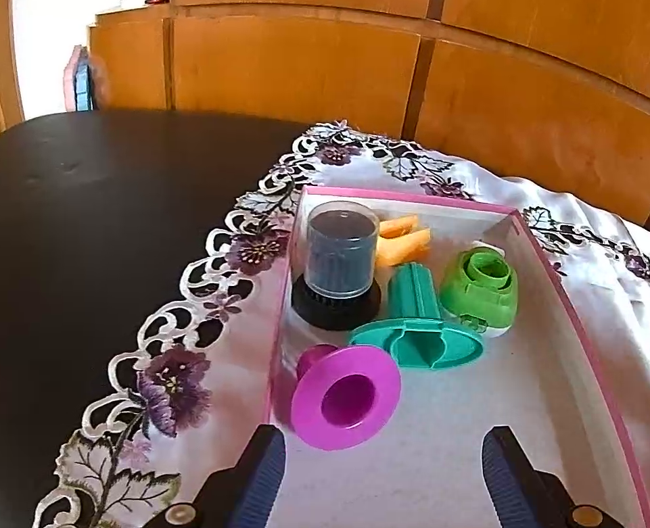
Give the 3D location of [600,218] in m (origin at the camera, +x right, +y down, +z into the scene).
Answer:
(0.333, -0.067, 0.429)

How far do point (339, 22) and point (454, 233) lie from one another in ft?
1.112

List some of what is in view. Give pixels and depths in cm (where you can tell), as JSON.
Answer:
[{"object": "dark table", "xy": [14, 257]}, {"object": "pink-rimmed tray", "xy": [487, 403], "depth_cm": 22.0}, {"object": "teal spool", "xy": [420, 325], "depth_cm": 21.6}, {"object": "magenta spool", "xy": [345, 406], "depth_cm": 19.4}, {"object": "dark jar", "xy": [339, 271], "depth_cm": 24.2}]

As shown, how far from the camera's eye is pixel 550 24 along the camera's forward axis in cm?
39.2

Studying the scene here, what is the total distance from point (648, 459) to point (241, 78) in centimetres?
65.0

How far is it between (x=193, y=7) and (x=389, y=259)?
1.708 ft

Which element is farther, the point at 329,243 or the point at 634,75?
the point at 634,75

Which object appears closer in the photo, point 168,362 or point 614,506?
point 614,506

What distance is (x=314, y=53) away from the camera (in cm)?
52.0

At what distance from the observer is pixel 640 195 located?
0.464 m

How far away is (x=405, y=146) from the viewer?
48.3 centimetres

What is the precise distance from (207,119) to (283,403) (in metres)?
0.484

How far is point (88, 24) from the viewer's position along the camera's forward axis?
2.188 ft

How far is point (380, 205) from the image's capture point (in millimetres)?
347

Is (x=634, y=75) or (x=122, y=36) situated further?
(x=122, y=36)

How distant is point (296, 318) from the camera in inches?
10.40

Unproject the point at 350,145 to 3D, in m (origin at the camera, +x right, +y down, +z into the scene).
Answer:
(0.027, -0.142, 0.484)

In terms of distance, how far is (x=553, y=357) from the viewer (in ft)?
0.812
